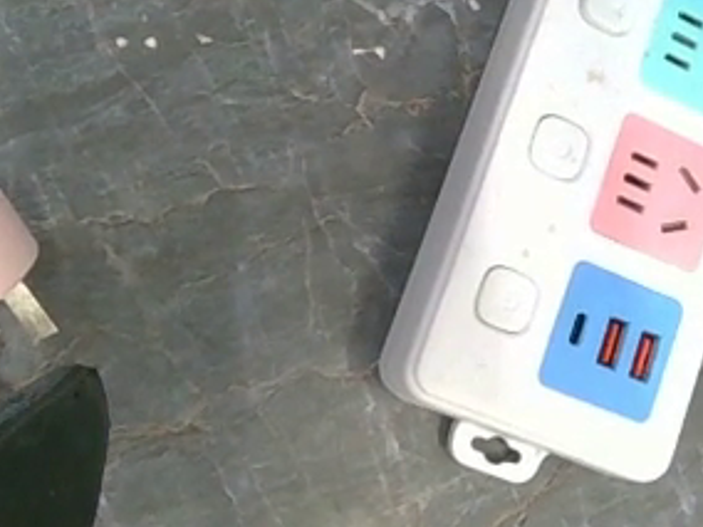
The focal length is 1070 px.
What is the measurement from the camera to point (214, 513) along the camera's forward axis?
0.278 m

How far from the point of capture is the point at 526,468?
0.283 m

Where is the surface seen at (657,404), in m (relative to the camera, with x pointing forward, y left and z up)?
(0.276, -0.080, -0.037)

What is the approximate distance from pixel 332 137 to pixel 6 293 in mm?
96

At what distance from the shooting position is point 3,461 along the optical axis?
116 millimetres

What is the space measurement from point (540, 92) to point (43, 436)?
0.179 metres

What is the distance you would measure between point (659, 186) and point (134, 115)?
0.451 ft

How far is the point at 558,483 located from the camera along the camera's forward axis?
0.301 metres

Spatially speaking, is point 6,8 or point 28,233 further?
point 6,8

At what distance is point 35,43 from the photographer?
272 millimetres

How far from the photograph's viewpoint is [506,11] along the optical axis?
0.292 meters

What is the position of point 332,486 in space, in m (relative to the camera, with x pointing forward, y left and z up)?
(0.285, 0.005, -0.059)

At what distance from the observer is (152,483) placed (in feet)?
0.900

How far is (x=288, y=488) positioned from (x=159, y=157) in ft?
0.302

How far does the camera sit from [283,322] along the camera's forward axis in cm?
28.4

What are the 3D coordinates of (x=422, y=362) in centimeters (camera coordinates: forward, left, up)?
(26.1, -1.7, -2.4)

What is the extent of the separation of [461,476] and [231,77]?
0.407ft

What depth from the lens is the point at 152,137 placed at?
27.8 cm

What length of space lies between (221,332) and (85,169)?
53 millimetres
